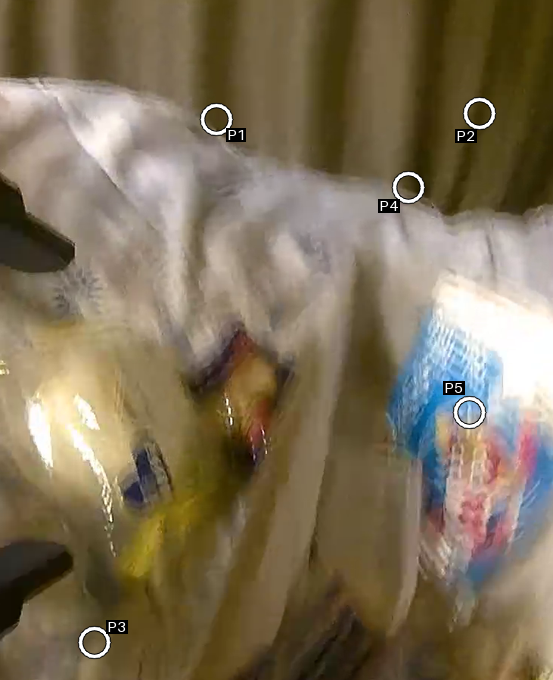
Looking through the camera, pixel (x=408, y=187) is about 122 cm away.
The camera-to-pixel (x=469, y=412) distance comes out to 16 cm.
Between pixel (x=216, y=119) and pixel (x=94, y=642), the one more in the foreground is pixel (x=94, y=642).
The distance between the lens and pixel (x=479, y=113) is 112 cm.
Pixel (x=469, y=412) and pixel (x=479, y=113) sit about 128 cm from each other.
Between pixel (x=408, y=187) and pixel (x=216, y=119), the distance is 55 cm.
